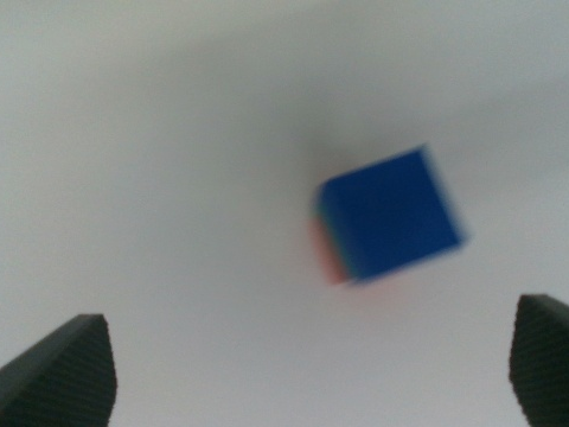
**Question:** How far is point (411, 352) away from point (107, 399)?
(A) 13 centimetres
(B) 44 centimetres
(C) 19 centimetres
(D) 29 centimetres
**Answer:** D

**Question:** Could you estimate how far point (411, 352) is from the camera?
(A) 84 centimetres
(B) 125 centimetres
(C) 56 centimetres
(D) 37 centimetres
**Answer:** D

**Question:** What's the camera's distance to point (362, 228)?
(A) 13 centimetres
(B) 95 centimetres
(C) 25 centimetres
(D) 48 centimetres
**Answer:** C

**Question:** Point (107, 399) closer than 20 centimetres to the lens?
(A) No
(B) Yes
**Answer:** B

